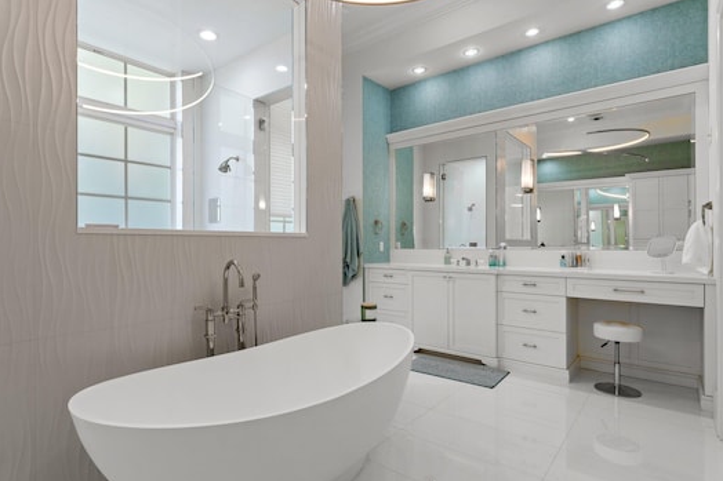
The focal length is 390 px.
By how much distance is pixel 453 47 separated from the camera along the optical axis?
3744mm

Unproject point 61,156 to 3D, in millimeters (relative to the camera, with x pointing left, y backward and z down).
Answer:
(1238, -1541, -346)

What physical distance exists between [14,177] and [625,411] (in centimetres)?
352

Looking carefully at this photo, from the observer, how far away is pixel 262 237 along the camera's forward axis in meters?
2.37

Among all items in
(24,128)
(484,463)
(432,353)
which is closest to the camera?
(24,128)

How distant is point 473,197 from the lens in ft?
13.6

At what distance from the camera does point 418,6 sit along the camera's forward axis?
3622 millimetres

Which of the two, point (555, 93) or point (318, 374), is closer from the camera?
point (318, 374)

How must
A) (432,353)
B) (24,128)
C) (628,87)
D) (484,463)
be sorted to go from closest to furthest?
(24,128)
(484,463)
(628,87)
(432,353)

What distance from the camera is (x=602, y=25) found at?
3435mm

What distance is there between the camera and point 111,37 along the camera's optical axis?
2.09 meters

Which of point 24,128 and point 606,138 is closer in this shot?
point 24,128

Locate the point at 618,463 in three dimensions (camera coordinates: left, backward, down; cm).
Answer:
(-125, -201, 109)

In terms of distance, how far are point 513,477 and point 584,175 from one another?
8.72 feet

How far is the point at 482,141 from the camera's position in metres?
4.08

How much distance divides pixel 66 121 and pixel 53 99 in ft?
0.30

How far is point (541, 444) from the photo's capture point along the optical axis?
7.15 ft

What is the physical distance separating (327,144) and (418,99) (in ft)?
7.10

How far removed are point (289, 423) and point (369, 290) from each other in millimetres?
3036

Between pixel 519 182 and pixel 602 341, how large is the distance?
1545mm

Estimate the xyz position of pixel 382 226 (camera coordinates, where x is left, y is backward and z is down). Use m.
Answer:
(-0.23, -4.58, -0.16)

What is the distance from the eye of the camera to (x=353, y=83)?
4368 millimetres

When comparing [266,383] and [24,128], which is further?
[266,383]
